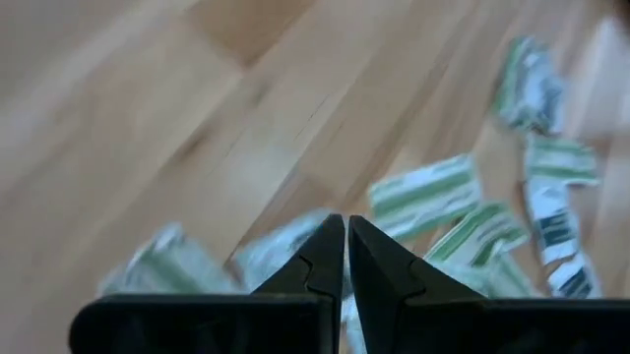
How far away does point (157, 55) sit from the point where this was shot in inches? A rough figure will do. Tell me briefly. Depth: 5 inches.
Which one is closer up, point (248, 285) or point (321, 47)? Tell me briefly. Going with point (248, 285).
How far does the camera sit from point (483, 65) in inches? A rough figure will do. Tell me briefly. Somewhere near 9 inches.
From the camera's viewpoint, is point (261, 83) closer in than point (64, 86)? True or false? false
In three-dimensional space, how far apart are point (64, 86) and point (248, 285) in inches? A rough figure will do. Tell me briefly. Close to 4 inches.
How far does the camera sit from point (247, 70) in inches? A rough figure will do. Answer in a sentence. It's 6 inches away.
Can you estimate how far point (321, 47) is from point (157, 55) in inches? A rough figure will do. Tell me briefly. Best guess: 3 inches.
